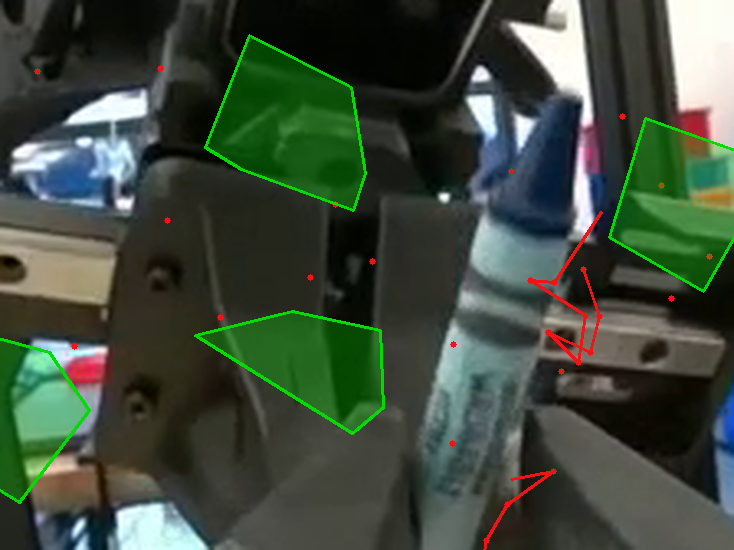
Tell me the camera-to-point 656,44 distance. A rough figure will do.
21 inches
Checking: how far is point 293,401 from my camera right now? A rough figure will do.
7 inches
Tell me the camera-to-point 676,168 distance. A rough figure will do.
21 inches
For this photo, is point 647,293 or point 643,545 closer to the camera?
Point 643,545
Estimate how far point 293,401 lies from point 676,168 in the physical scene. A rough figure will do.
15 inches
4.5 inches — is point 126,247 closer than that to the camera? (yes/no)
No
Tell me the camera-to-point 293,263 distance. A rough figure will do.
8 inches
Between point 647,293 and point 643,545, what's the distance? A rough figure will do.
7 inches
